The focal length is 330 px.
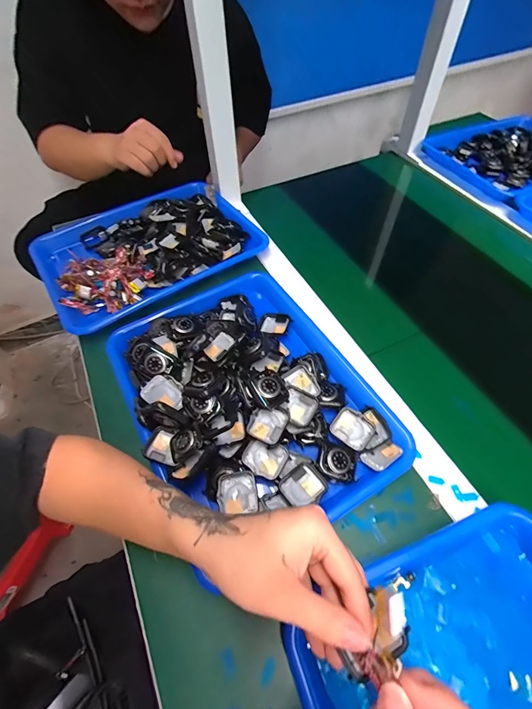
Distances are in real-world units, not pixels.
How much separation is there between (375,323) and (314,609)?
0.783 m

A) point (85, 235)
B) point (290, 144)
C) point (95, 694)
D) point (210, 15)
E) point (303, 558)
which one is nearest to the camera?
point (303, 558)

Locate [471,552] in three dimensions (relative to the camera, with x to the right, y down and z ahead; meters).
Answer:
(0.192, 0.184, 0.307)

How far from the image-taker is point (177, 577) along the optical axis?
30.9 cm

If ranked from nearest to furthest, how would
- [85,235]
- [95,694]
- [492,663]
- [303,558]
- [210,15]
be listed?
1. [303,558]
2. [492,663]
3. [95,694]
4. [210,15]
5. [85,235]

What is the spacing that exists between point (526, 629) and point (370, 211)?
29.72 inches

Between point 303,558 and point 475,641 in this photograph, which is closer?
point 303,558

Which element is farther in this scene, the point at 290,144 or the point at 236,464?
the point at 290,144

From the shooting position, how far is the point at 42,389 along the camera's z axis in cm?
122.8

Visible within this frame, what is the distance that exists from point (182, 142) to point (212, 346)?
0.833m

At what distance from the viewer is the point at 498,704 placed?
25.0 cm

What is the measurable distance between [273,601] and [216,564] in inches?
1.66

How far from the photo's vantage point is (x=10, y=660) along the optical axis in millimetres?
341

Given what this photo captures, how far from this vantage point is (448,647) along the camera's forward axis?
270mm

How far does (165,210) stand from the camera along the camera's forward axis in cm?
56.5

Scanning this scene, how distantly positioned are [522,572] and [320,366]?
26.8 cm

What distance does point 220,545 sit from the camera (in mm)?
225

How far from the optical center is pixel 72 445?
0.324 m

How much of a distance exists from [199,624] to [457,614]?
0.225 metres

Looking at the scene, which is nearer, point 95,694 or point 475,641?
point 475,641

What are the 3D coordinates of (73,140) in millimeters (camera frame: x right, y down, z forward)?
(-381, -424, 654)

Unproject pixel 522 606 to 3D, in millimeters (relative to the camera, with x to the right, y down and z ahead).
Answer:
(222, 218, 285)

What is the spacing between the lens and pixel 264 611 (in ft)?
0.683
